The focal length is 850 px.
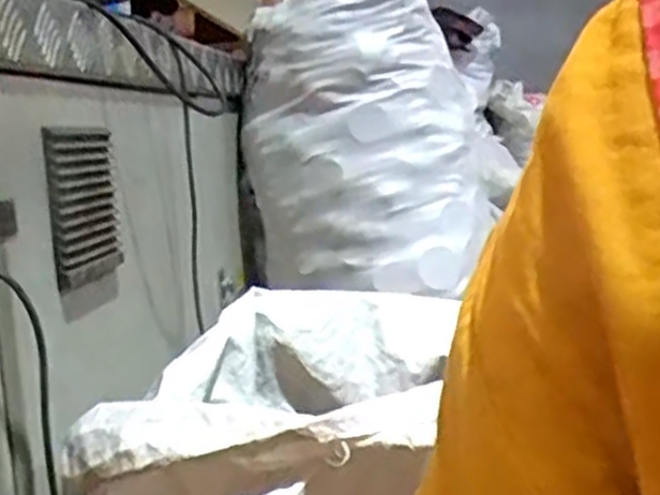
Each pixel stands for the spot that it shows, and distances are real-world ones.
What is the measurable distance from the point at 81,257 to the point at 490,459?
649 millimetres

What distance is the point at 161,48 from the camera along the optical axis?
3.443 feet

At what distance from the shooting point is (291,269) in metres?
1.38

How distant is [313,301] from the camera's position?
2.197 feet

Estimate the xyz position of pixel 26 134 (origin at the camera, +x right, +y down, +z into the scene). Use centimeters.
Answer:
(-25.9, -9.6, 71.7)

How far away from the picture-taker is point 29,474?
2.318 ft

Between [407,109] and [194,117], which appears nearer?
[194,117]

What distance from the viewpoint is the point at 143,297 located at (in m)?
1.04

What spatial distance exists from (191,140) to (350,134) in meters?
0.31

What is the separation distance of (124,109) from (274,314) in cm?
39.7

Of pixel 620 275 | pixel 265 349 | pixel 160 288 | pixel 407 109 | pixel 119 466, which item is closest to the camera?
pixel 620 275

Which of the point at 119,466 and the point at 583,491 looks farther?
the point at 119,466

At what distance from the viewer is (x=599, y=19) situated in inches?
8.78

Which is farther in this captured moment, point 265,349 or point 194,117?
point 194,117

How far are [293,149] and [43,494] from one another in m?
0.75

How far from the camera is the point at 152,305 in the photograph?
1070mm

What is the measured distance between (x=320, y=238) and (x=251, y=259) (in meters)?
0.28

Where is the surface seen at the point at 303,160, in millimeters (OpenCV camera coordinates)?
(-41, -138, 1333)

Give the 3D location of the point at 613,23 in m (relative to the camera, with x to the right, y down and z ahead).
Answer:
(0.073, -0.058, 0.220)

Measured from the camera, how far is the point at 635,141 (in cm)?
20.0

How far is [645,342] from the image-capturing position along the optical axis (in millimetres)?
188

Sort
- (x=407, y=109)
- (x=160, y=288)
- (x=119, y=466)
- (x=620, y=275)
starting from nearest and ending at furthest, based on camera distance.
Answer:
(x=620, y=275)
(x=119, y=466)
(x=160, y=288)
(x=407, y=109)

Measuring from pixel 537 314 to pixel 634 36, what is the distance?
7.3 cm
